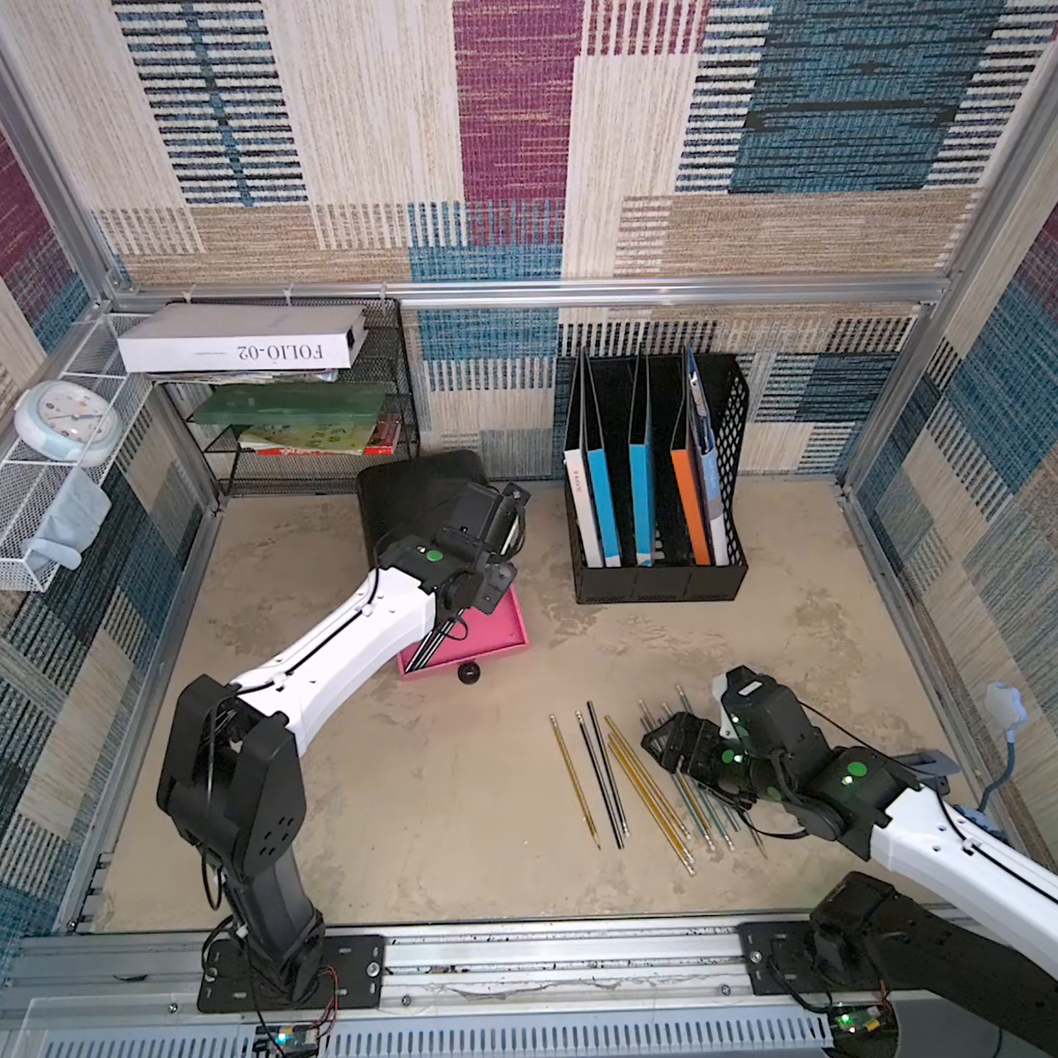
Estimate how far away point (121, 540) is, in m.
0.99
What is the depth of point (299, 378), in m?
0.83
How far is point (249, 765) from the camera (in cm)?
44.8
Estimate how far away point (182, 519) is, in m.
1.18
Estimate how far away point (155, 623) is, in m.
1.08
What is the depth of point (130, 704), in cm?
100.8
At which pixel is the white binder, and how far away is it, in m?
(579, 482), 0.882 m
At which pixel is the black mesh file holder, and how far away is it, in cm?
(724, 376), 105.2 cm
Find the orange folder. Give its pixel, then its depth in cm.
(681, 458), 86.7 cm
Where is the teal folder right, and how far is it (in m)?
(642, 449), 0.842 m
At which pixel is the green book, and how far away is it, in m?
(347, 401), 1.045 m
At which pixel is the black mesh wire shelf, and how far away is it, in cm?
(252, 432), 101.6 cm
